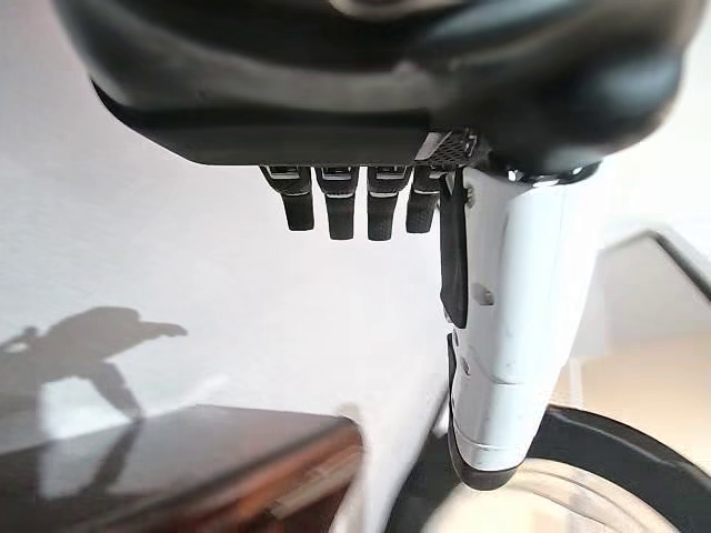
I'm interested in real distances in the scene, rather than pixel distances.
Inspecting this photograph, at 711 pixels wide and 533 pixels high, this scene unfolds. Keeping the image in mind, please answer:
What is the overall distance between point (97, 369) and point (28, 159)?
1.021 feet

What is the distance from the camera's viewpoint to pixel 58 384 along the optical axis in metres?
0.45

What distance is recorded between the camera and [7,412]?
0.40 meters

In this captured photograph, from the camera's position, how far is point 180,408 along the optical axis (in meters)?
0.55

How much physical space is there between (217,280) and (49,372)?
0.27 metres

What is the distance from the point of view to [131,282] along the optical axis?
549mm

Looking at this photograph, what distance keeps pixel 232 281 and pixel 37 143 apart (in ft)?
1.13

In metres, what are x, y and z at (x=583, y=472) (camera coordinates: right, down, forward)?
(0.221, 0.214, 0.364)

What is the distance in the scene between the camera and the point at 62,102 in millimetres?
561

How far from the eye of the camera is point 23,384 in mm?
423

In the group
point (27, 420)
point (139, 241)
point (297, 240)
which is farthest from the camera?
point (297, 240)

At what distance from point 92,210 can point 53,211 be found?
0.05 m

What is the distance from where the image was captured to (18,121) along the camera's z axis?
20.01 inches

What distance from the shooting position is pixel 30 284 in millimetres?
458

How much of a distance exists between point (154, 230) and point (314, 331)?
36.5 cm

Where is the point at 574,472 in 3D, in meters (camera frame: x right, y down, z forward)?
(0.215, 0.216, 0.368)

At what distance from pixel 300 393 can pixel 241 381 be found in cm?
13.0

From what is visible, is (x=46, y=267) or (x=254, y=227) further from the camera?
(x=254, y=227)

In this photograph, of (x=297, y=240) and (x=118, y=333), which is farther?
(x=297, y=240)

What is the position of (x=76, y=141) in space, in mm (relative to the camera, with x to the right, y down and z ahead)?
(-450, -187, 558)

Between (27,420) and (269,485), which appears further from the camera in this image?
(27,420)

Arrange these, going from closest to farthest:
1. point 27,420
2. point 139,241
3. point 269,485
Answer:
point 269,485 → point 27,420 → point 139,241

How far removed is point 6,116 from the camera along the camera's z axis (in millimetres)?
499
